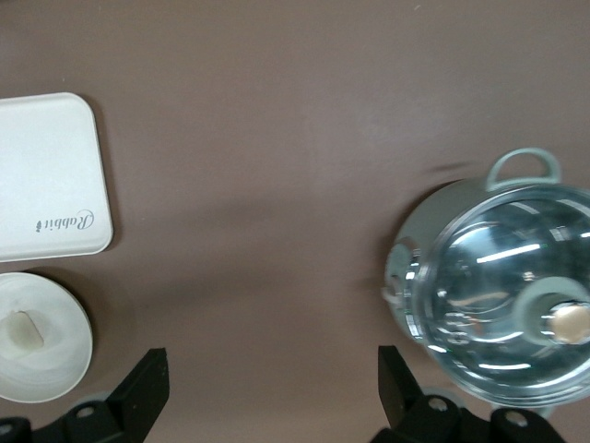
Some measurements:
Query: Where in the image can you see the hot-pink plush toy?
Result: no hot-pink plush toy in this image
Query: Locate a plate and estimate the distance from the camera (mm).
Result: (55, 354), 528 millimeters
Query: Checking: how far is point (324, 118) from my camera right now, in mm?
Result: 472 millimeters
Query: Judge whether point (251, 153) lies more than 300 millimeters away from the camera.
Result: yes
